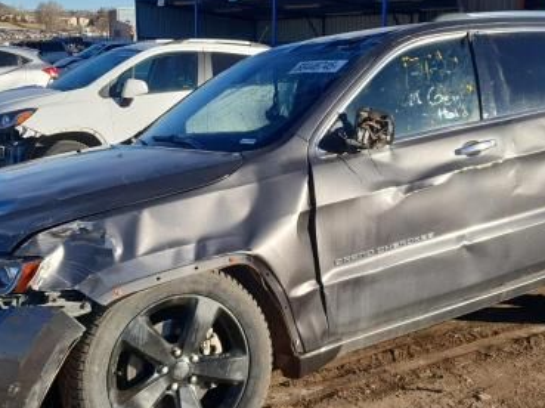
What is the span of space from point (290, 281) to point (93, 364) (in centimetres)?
87

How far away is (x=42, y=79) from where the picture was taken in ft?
48.1

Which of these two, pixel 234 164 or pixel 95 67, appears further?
pixel 95 67

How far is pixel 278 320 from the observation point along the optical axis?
3201 mm

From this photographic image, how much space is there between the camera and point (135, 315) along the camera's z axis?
2.83 metres

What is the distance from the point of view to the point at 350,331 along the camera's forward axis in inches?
131

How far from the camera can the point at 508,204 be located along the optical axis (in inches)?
148

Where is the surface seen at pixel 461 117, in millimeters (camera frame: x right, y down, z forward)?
(972, -443, 3764)

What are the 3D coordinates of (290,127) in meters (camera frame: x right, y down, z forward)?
(0.08, -0.35, 3.36)

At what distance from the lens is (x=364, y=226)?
10.8 ft

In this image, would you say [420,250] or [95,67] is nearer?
[420,250]

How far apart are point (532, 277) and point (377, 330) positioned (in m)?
1.09

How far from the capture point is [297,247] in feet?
10.3

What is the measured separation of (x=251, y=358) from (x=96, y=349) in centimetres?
65

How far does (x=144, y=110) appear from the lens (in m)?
8.36

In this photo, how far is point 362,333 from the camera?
3367 mm

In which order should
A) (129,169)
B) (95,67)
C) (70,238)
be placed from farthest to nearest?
(95,67)
(129,169)
(70,238)

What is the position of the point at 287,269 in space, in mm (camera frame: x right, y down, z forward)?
(63, 279, 3117)

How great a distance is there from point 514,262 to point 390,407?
3.36 feet

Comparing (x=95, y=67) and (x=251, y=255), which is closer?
(x=251, y=255)

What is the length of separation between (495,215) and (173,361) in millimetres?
1807

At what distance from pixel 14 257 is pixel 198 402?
0.93m

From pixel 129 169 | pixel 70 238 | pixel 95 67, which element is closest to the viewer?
pixel 70 238
